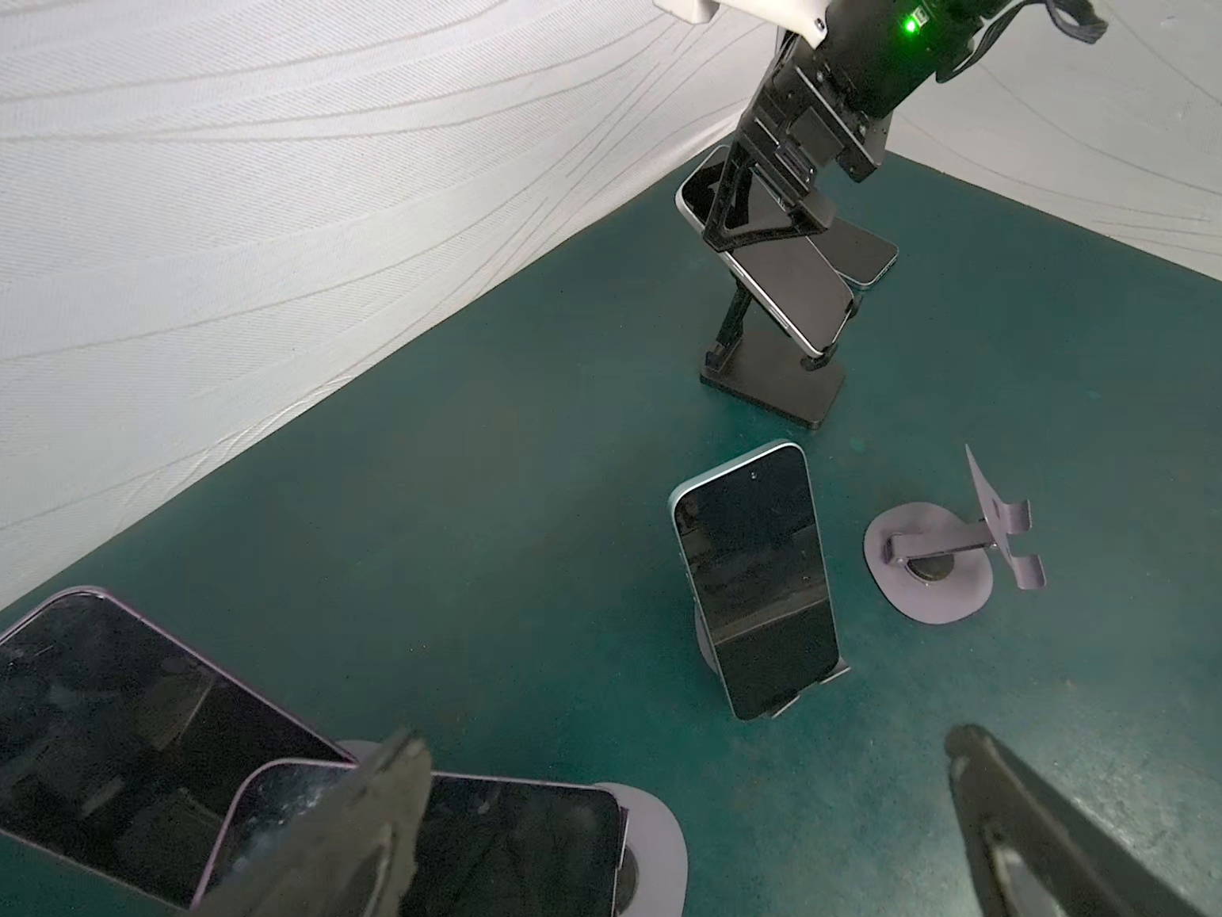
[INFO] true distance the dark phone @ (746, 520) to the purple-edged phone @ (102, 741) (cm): 27.3
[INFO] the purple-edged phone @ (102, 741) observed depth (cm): 20.9
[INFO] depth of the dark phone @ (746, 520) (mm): 255
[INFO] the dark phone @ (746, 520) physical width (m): 0.071
